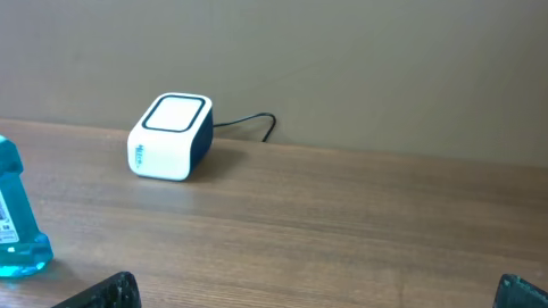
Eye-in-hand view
Query: How far off is the blue mouthwash bottle from the hand's fingertips? Tell me briefly.
Result: Approximately 14.1 inches.
